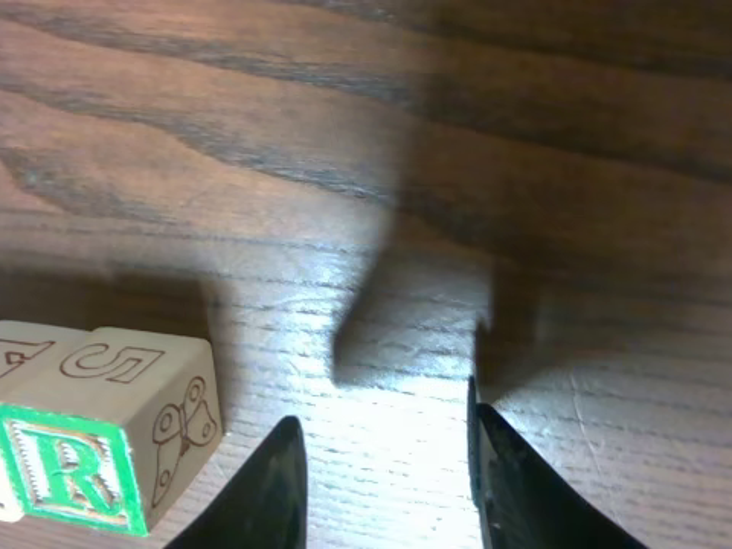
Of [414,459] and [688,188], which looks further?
[414,459]

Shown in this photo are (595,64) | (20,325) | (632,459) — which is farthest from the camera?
(20,325)

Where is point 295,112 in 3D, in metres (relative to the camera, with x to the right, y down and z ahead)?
(-0.013, -0.029, 0.089)

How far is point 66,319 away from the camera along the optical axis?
0.394 feet

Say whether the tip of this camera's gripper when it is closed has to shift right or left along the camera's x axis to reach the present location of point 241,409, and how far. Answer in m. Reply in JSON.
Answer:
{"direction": "left", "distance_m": 0.031}

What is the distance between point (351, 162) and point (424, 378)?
4.7 cm

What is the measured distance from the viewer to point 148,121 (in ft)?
0.316

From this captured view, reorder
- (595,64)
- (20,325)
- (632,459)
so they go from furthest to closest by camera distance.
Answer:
(20,325) > (632,459) > (595,64)

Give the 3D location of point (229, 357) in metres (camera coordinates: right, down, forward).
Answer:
(-0.031, 0.019, 0.113)

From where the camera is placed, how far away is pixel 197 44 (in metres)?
0.089

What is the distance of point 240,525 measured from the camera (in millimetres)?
60

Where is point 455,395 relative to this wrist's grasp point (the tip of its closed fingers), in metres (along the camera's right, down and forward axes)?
(0.017, -0.009, 0.008)

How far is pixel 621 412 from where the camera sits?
9.6 centimetres

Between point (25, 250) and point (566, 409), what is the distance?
0.125 metres

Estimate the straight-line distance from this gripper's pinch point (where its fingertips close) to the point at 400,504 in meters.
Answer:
0.031

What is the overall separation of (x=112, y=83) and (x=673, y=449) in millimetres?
131

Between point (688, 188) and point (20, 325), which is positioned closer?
point (688, 188)

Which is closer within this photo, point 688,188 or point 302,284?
point 688,188

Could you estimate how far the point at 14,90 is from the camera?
101mm

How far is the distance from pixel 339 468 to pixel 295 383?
0.025 metres

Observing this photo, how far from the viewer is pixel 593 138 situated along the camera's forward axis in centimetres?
7.9

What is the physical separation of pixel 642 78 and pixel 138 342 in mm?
110

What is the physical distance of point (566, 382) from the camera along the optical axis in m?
0.096

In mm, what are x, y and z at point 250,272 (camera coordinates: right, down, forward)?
(-24, 0, 103)

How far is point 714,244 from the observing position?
0.266 feet

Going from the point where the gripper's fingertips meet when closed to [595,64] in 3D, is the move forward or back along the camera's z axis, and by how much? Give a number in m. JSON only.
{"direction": "back", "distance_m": 0.019}

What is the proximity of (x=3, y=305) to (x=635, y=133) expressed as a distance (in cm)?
14.4
